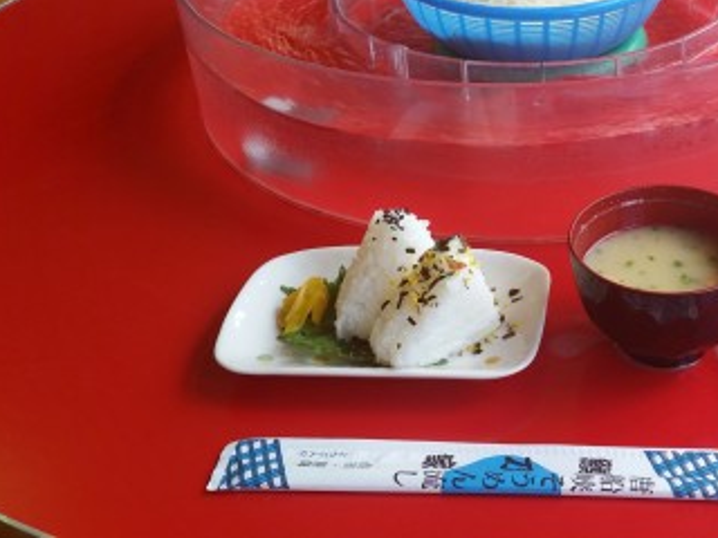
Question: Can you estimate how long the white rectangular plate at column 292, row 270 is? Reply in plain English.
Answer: Best guess, 6.5 inches.

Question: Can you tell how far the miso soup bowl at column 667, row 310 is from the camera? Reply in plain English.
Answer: It's about 29.6 inches away.

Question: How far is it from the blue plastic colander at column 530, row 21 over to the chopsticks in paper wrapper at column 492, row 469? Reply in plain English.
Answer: I'd say 12.4 inches.

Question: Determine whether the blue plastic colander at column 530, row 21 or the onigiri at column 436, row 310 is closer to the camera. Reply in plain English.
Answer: Should be the onigiri.

